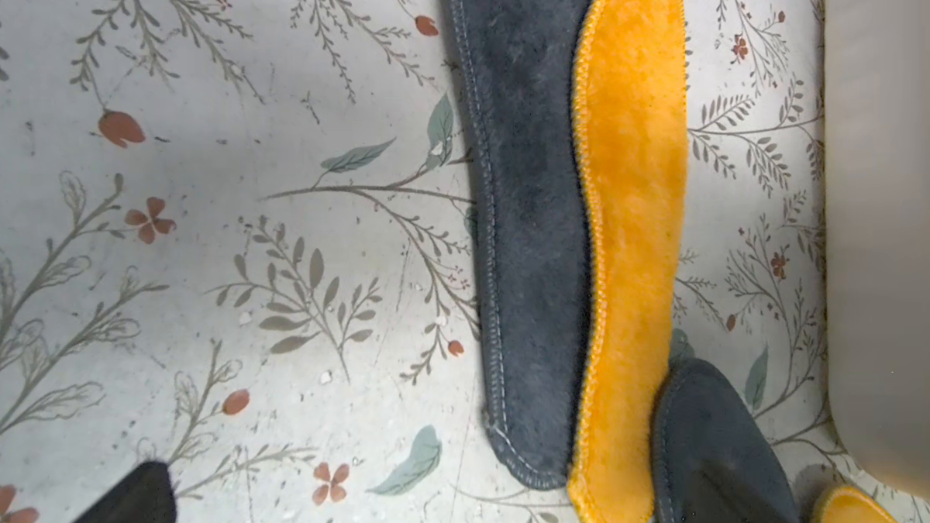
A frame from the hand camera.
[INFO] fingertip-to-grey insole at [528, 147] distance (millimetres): 134
